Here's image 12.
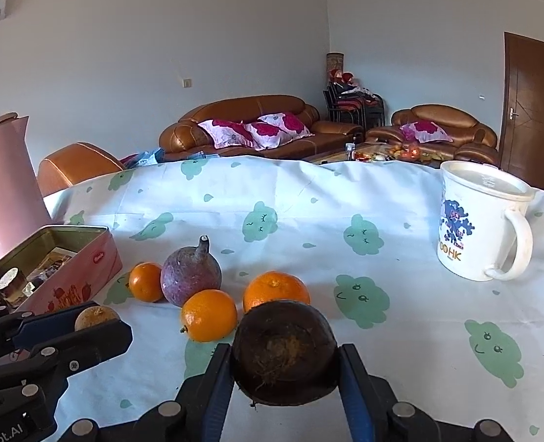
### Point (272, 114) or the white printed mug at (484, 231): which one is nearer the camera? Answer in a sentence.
The nearer one is the white printed mug at (484, 231).

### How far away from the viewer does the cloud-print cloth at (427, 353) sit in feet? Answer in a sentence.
The depth is 0.6 ft.

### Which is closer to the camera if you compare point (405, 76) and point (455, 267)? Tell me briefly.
point (455, 267)

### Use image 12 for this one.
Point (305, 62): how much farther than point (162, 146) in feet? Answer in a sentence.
Point (305, 62) is 4.0 ft farther back.

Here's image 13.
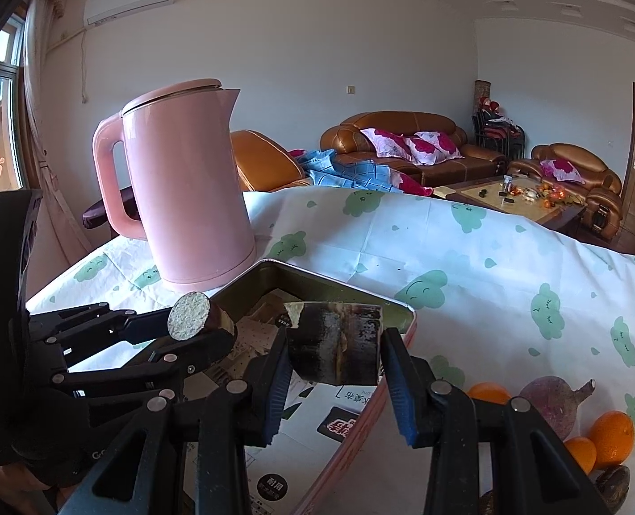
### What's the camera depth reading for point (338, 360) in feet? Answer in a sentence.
It's 0.3 ft away.

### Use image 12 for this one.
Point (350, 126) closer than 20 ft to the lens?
yep

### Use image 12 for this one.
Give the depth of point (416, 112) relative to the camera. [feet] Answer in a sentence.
It's 10.9 ft away.

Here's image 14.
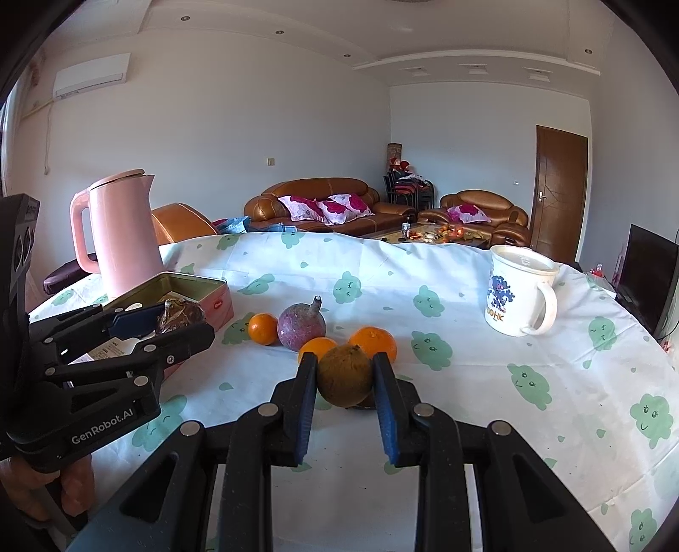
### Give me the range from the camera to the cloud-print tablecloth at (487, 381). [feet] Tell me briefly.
0.7 ft or so.

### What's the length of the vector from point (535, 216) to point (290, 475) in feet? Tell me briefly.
Somewhere around 14.2 ft.

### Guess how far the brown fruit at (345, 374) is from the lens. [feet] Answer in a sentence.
The depth is 0.3 ft.

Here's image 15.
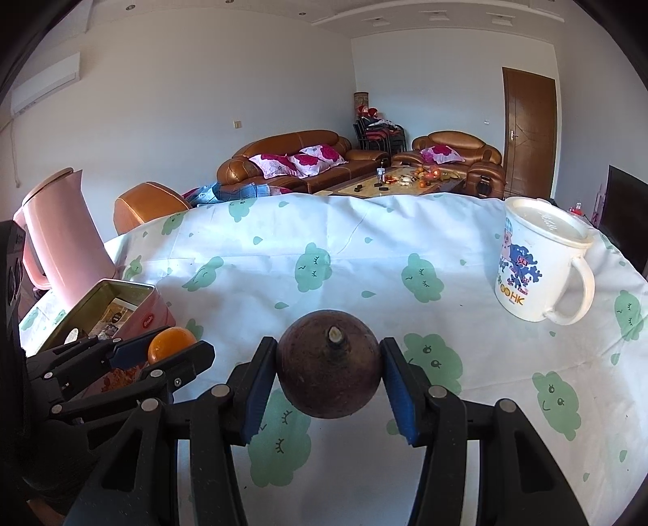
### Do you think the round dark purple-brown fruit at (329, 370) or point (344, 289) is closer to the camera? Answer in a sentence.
It's the round dark purple-brown fruit at (329, 370).

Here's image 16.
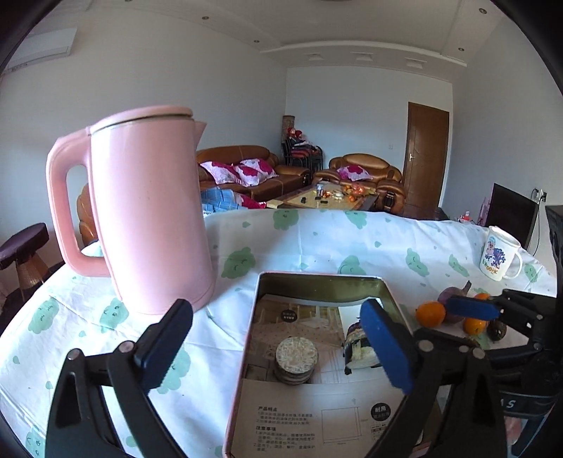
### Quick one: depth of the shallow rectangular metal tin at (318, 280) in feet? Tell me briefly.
Depth: 0.8 ft.

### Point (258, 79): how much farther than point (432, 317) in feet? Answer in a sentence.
Point (258, 79) is farther by 9.4 ft.

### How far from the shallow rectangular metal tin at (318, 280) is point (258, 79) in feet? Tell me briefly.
roughly 13.5 ft

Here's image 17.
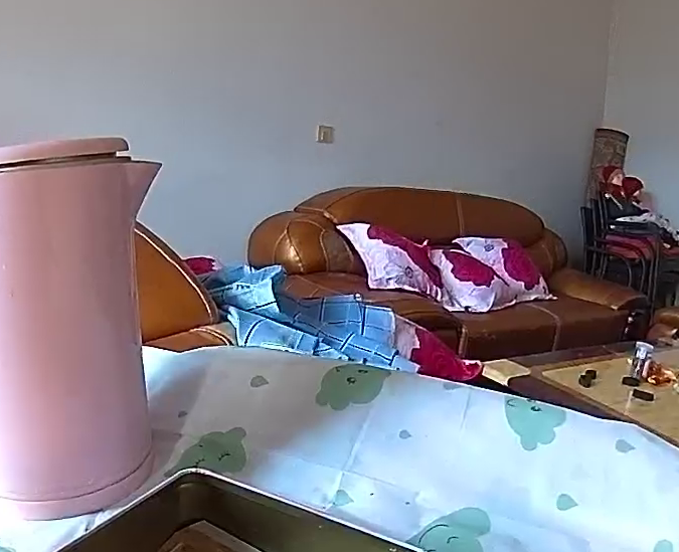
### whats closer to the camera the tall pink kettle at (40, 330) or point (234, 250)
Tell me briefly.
The tall pink kettle at (40, 330), it seems.

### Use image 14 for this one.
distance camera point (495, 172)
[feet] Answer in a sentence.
I'd say 10.5 ft.

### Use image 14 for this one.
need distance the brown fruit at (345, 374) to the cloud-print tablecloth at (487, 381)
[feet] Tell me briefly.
Roughly 0.6 ft.

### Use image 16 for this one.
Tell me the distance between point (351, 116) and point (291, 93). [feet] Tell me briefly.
Close to 4.6 ft.

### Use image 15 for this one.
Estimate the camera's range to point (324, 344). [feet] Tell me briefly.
About 0.3 ft from the camera.

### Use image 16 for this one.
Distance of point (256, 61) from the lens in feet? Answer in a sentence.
It's about 9.4 ft away.

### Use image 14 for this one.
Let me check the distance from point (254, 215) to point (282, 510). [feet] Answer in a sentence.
They're about 8.8 ft apart.

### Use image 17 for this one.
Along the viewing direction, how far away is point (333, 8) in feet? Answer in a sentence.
It's roughly 9.5 ft from the lens.

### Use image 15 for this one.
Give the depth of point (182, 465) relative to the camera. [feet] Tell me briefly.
Approximately 0.4 ft.

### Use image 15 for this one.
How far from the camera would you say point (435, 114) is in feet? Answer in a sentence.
I'd estimate 9.9 ft.

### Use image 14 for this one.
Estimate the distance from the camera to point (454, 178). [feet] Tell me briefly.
Depth: 12.0 ft.

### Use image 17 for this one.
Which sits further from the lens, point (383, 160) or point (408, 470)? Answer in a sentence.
That's point (383, 160).

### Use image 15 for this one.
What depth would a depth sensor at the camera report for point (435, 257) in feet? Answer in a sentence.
Its depth is about 0.9 ft.

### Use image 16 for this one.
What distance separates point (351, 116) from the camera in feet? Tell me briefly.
Maybe 11.6 ft.

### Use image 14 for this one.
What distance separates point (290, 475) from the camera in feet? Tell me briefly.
0.5 ft, roughly.

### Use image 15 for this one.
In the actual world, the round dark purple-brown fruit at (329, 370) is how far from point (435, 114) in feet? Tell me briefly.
14.0 ft or so.

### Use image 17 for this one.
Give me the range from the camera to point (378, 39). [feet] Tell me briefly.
Close to 10.1 ft.

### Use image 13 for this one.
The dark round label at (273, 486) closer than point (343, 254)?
yep

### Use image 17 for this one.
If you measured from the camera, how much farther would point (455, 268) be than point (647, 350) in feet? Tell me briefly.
About 3.2 ft further away.

